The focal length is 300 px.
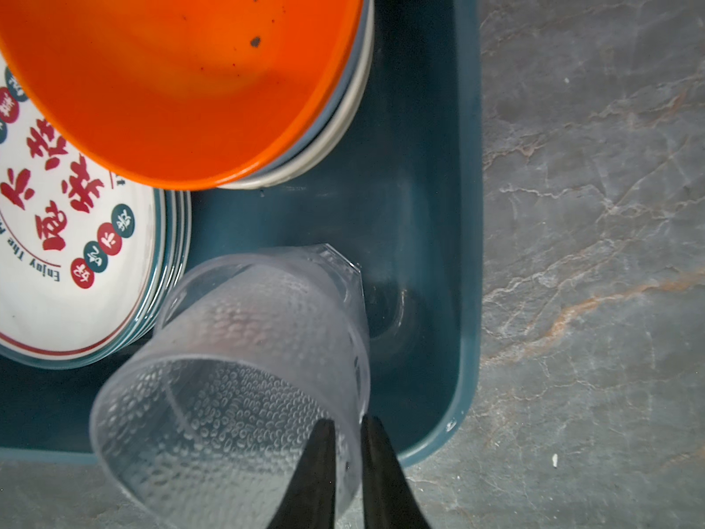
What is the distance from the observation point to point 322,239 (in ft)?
0.610

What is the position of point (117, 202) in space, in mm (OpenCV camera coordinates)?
(-138, -34, 170)

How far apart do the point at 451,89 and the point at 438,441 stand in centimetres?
12.7

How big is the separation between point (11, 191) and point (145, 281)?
119 millimetres

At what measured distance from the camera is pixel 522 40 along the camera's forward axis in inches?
6.13

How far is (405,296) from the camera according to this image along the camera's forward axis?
0.185m

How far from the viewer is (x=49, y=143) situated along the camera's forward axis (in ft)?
0.562

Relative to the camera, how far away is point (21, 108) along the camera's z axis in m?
0.170

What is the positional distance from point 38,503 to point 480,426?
412 mm

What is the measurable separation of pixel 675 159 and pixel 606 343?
9.8 cm

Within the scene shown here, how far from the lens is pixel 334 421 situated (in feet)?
0.293

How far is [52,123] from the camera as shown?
89mm

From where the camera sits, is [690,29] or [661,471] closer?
[690,29]

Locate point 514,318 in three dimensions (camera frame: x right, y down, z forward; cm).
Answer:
(9.9, 3.1, 18.3)

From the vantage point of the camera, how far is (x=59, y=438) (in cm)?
16.5

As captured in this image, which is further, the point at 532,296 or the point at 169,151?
the point at 532,296

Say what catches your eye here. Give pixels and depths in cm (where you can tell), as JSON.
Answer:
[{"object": "plates", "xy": [48, 284], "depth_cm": 19.1}, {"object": "clear tumbler", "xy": [231, 366]}, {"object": "plastic bin", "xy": [428, 229]}]
